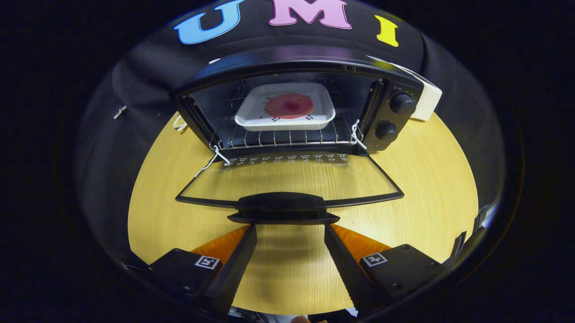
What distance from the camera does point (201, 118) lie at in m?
0.171

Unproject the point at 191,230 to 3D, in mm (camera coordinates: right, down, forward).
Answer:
(-185, 134, 200)

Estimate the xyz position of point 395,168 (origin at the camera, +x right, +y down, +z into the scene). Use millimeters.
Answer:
(211, 2, 244)

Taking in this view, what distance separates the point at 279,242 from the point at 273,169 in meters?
0.141

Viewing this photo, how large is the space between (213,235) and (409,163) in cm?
41.4

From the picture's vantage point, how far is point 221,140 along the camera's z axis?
0.726ft

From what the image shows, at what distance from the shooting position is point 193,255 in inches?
2.59

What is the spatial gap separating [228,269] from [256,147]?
0.201 meters

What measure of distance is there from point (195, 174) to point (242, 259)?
246 mm

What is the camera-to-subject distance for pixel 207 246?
0.091 meters

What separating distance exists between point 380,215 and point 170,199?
41.6 centimetres

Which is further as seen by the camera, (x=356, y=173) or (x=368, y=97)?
(x=356, y=173)

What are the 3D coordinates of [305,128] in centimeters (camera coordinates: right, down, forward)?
(2.0, -6.2, 20.1)

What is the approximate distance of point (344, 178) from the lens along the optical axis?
0.794 ft

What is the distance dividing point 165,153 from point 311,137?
409 millimetres

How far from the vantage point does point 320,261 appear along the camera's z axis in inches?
6.69

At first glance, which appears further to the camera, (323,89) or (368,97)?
(323,89)

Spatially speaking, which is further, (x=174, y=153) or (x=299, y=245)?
(x=174, y=153)

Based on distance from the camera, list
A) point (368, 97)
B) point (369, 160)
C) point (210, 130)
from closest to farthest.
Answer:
1. point (368, 97)
2. point (210, 130)
3. point (369, 160)

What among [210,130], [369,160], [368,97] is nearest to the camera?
[368,97]

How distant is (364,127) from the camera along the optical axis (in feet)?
0.618

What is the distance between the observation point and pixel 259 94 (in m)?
0.256

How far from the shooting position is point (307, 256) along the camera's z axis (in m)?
0.177
